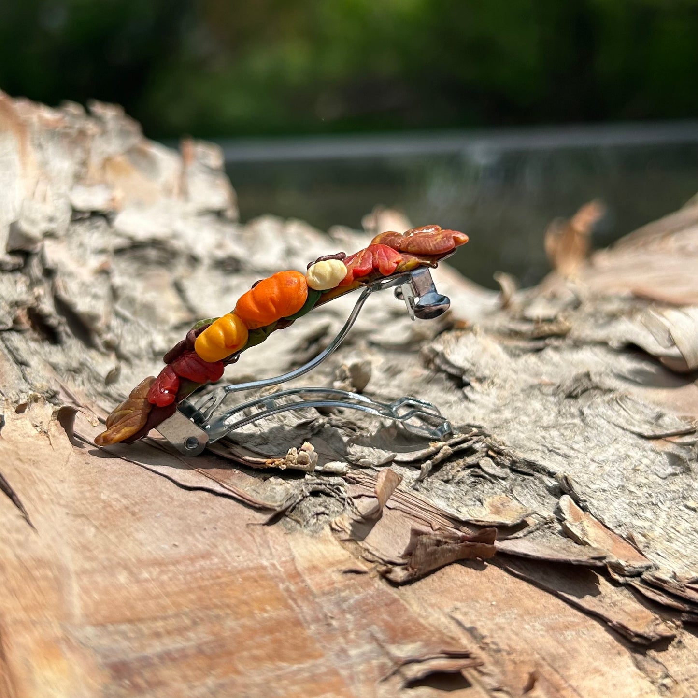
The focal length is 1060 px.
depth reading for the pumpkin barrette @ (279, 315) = 193 millimetres
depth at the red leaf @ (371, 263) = 196 millimetres
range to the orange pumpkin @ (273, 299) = 191 millimetres
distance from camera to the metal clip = 214 millimetres
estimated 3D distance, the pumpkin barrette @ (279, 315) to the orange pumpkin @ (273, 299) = 3 millimetres
